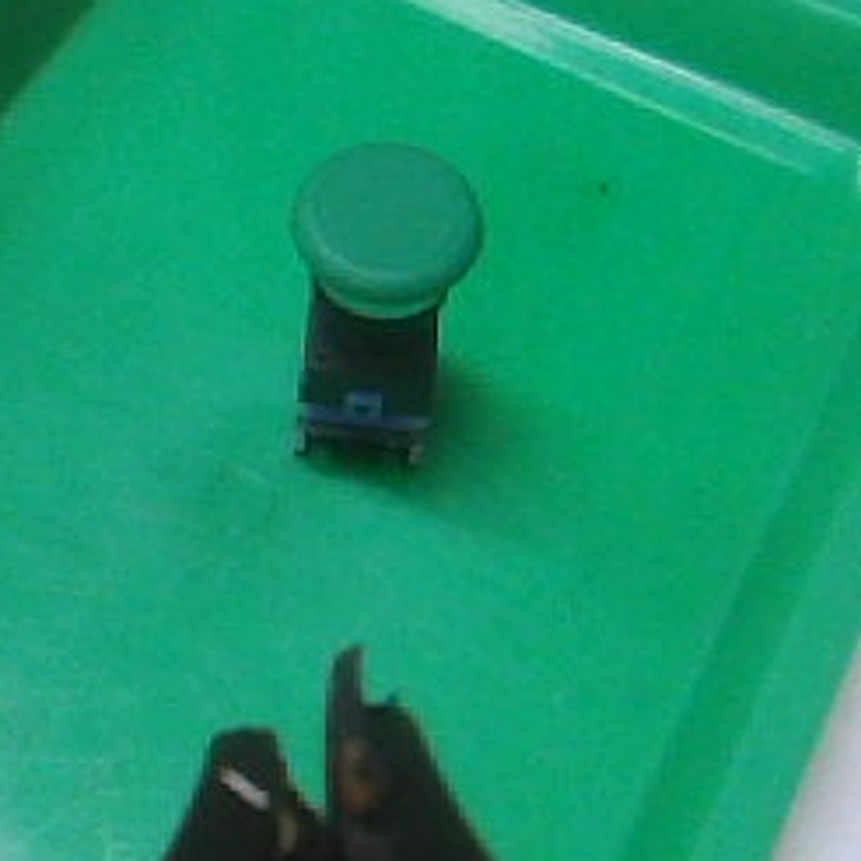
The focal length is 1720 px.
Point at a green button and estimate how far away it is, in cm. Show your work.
Pixel: (386, 218)
Edges: (308, 269), (471, 187)
Apparent size = √((471 - 308)² + (269 - 187)²) = 182 px
Actual size ≈ 3.7 cm
Distance = focal length · actual size / apparent size = 1720 · 3.7 / 182 = 35.0 cm
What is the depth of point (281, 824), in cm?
9.6
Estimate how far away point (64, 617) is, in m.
0.374
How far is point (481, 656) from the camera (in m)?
0.373
